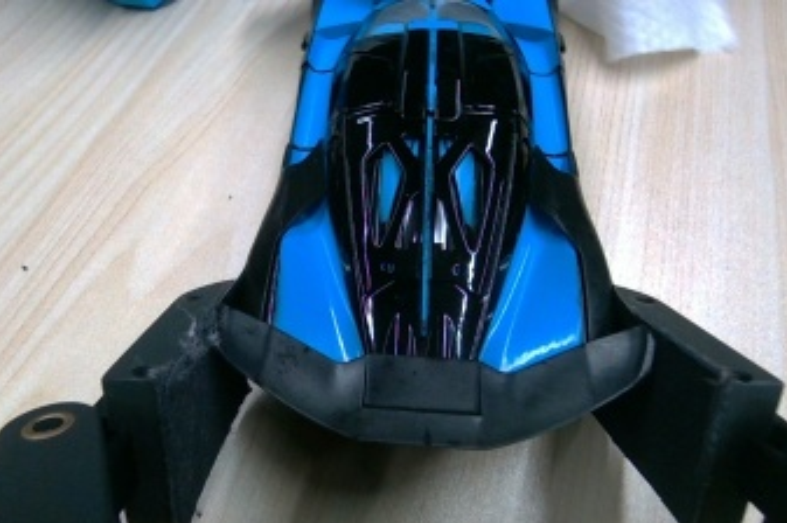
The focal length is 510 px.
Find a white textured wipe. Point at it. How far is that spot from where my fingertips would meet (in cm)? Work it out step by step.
Where the fingertips would meet: at (409, 314), depth ~ 11.4 cm
White textured wipe: at (643, 26), depth ~ 15.9 cm
Forward = object depth - fingertip depth = 15.9 - 11.4 = 4.5 cm
Right of the fingertips ~ 7.8 cm
Down from the fingertips ~ -8.8 cm
Total distance = sqrt(forward**2 + right**2 + down**2) = sqrt(4.5**2 + 7.8**2 + (-8.8)**2) = 12.6 cm
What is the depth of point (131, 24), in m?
0.178
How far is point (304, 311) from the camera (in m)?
0.077
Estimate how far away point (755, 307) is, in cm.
11.1
